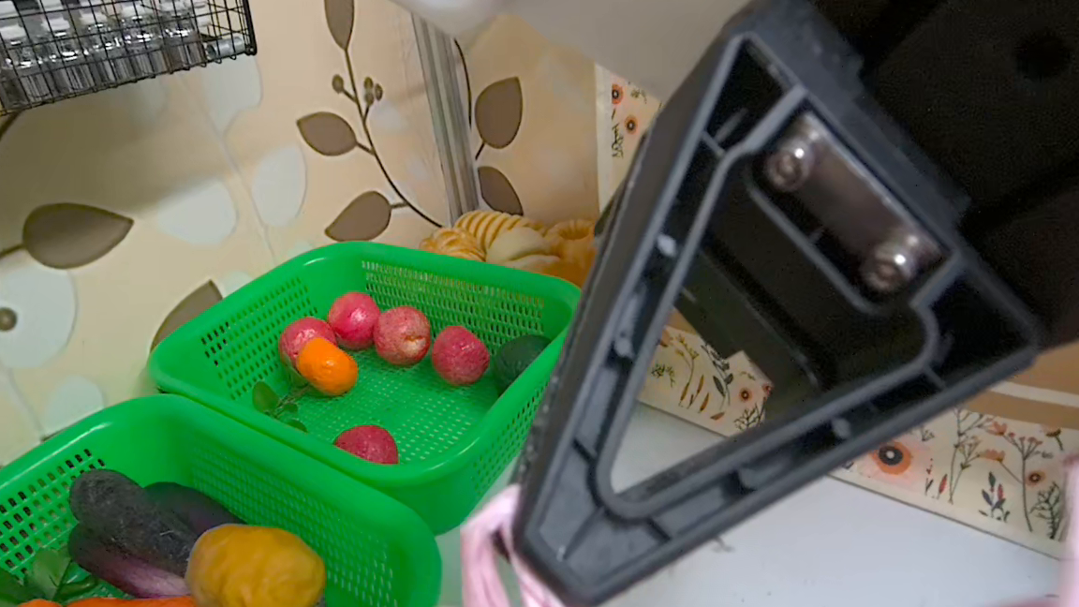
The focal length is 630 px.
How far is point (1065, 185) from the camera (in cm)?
8.4
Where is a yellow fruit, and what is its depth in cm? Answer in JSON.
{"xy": [254, 574], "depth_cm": 39.5}
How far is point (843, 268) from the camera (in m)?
0.100
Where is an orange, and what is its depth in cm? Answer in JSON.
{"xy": [323, 363], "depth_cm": 61.6}
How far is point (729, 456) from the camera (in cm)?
9.0
